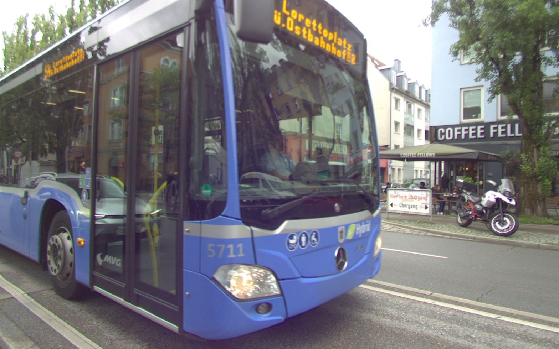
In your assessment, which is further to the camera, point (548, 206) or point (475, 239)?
point (548, 206)

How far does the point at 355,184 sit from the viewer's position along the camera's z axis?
13.7ft

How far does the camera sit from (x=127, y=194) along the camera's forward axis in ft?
9.96

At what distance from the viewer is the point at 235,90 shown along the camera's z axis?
475 centimetres

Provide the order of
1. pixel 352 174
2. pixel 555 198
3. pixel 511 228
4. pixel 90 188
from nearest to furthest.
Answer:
pixel 90 188 → pixel 352 174 → pixel 511 228 → pixel 555 198

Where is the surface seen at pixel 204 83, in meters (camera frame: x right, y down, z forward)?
(-0.51, -0.60, 2.36)

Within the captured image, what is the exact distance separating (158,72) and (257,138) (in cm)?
205

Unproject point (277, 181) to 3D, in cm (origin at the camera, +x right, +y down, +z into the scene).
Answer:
(-2, 6, 314)

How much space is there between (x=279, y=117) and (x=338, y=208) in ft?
5.34

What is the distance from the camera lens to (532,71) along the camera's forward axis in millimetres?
13051

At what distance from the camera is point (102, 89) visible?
2865mm

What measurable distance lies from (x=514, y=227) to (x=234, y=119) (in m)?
7.97

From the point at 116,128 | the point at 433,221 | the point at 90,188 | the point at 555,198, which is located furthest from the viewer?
the point at 555,198

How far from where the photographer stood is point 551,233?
1021 cm

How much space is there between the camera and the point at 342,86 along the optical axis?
4.26 metres

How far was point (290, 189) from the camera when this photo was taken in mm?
2982

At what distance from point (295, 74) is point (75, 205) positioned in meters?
2.50

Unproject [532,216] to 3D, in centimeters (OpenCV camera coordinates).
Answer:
(872, 139, 1289)

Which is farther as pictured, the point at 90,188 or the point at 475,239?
the point at 475,239

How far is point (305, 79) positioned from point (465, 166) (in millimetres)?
20277

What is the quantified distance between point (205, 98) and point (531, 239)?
9.27 m

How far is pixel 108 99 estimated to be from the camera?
2.95 m

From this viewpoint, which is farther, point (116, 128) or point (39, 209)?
point (39, 209)
